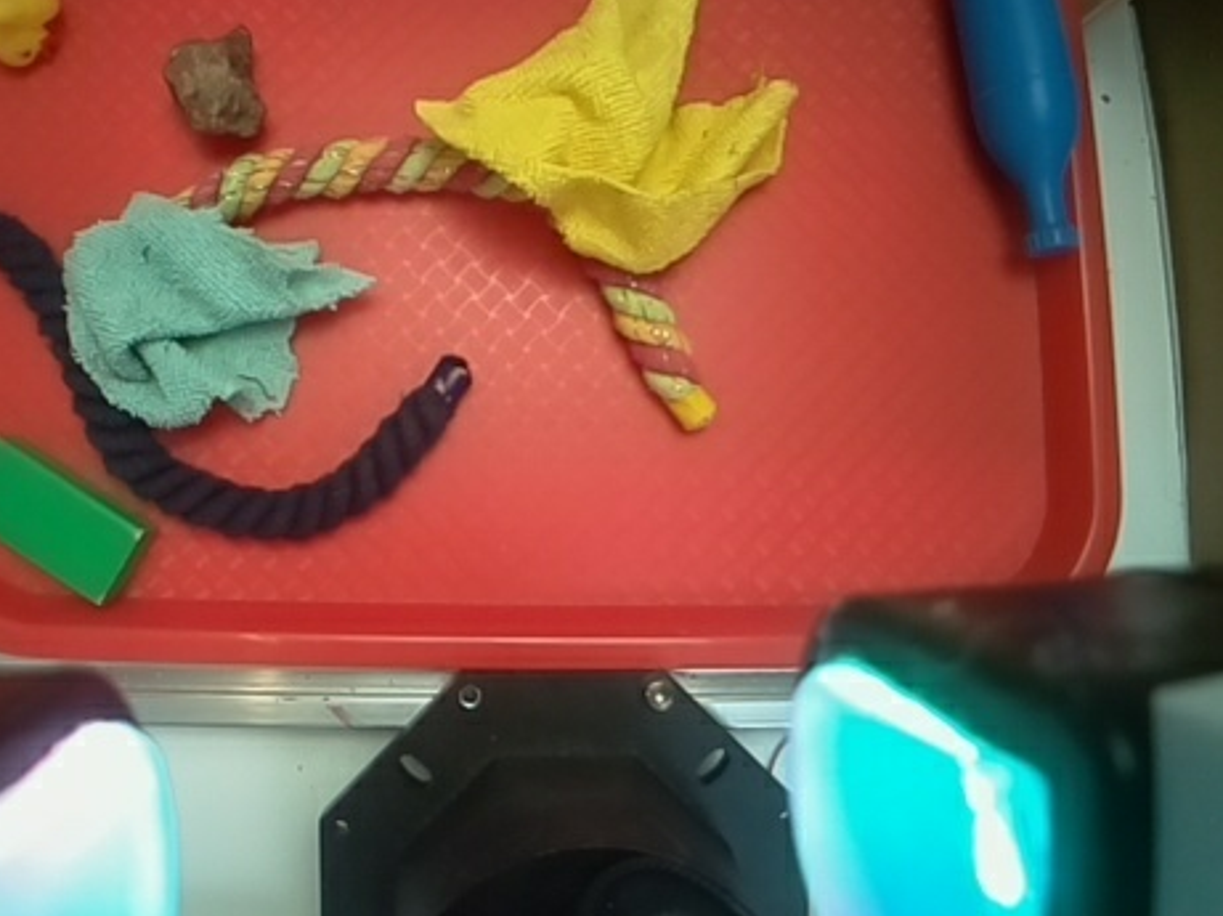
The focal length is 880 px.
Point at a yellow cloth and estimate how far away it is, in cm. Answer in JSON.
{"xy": [616, 128], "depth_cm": 27.9}
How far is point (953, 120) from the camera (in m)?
0.309
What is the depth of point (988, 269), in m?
0.305
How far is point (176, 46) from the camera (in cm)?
27.4
